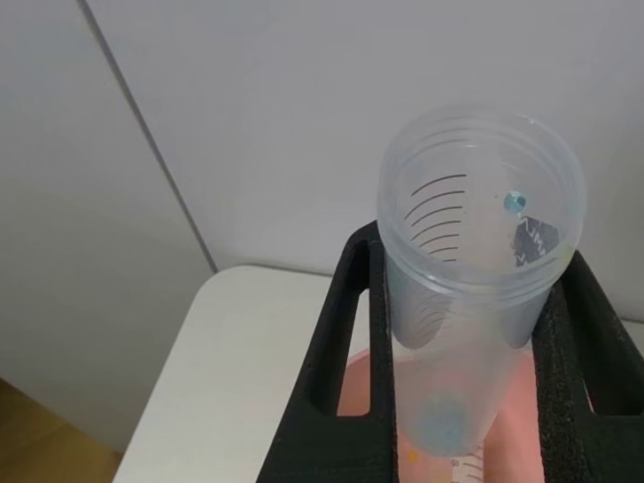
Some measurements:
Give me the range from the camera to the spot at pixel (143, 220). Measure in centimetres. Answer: 36.3
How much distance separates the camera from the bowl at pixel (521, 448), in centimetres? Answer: 26.5
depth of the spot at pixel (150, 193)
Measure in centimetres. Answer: 33.7
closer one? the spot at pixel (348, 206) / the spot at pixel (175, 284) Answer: spot at pixel (348, 206)
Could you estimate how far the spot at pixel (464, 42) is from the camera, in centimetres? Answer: 20.7
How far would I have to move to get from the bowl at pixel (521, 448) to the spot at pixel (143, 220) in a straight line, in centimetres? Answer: 25.2
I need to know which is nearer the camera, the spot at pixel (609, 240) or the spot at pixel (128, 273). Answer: spot at pixel (609, 240)
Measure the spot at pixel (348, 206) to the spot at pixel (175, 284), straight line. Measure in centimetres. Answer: 17.8
